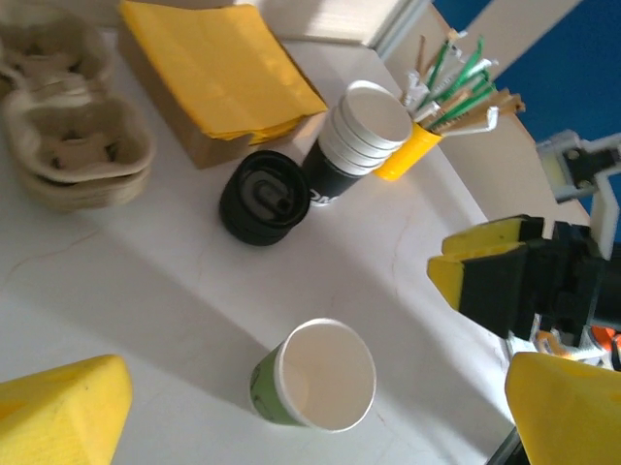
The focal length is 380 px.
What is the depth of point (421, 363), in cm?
49.1
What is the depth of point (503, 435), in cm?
50.1
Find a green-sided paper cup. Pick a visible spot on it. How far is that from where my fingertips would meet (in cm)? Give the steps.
Where the fingertips would meet: at (317, 373), depth ≈ 9.4 cm
Green-sided paper cup: at (315, 383), depth ≈ 37.5 cm
Ahead = object depth - fingertip depth = 37.5 - 9.4 = 28.1 cm
Right of the fingertips ≈ 0.3 cm
Down from the fingertips ≈ 11.4 cm
Total distance = √(ahead² + right² + down²) = √(28.1² + 0.3² + 11.4²) = 30.3 cm
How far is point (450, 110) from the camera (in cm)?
52.9
